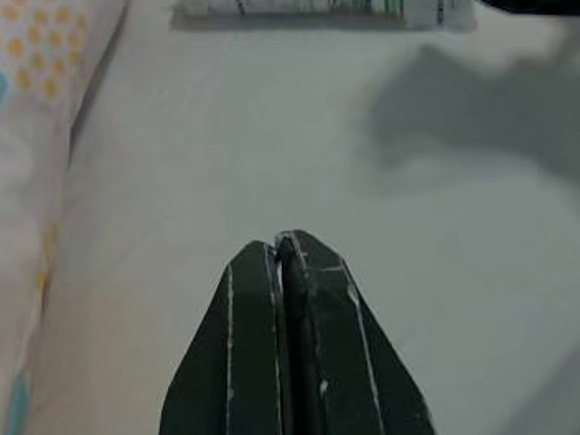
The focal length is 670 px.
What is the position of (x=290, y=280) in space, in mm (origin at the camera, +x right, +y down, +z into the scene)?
(0, 8, 91)

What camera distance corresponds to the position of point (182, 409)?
7.2 centimetres

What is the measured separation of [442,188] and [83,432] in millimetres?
184

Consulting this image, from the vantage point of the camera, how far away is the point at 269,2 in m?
0.364

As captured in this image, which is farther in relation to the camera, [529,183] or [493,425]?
[529,183]

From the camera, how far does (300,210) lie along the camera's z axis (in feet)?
1.010

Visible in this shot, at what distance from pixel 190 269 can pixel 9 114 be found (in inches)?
3.99

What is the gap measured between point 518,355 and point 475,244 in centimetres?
4.8

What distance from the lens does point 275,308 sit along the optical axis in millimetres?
84

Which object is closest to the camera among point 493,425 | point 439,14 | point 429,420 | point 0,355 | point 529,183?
point 429,420

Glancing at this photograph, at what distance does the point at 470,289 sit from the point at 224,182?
119 mm

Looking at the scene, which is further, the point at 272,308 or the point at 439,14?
the point at 439,14

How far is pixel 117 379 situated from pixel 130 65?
0.182 metres

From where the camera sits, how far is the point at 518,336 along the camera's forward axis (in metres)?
0.277

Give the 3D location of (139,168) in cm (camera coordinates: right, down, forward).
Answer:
(-7.5, -2.4, 32.8)

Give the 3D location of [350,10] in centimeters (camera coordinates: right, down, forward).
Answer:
(3.1, -11.0, 35.9)

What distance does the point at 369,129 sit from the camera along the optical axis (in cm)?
32.9

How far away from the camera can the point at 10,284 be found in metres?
0.224

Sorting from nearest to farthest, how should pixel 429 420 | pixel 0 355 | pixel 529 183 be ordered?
pixel 429 420 → pixel 0 355 → pixel 529 183

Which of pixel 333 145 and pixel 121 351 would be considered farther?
pixel 333 145

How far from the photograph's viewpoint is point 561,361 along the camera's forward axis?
27.6 centimetres

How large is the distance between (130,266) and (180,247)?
0.93 inches

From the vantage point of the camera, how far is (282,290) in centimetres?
9.1
